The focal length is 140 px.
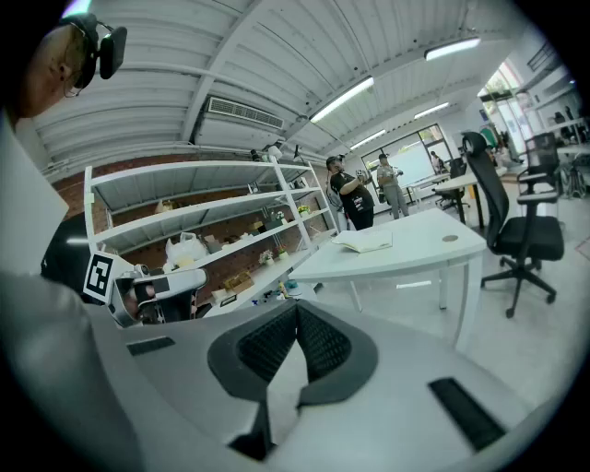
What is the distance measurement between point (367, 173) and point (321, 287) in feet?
5.417

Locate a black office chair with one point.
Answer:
(516, 230)

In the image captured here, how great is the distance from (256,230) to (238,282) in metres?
0.569

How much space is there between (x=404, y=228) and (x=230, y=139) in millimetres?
2439

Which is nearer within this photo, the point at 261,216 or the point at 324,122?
the point at 261,216

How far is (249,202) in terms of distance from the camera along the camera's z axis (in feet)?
4.876

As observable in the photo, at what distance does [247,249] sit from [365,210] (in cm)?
167.8

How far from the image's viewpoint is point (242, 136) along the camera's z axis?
73.41 inches

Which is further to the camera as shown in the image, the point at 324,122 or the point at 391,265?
the point at 324,122

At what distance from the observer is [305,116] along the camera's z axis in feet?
5.922

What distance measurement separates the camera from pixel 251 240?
126.3 cm

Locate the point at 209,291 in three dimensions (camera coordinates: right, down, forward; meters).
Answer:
(-1.019, 0.687, 1.417)

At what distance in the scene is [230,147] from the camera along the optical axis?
196.9 cm

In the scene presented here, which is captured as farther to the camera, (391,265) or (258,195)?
(258,195)

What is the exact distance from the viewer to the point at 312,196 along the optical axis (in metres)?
3.560

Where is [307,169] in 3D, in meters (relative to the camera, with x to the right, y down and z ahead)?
(0.200, -1.174, 2.410)

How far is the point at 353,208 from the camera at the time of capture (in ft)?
5.643

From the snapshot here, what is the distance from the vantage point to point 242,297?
42.50 inches
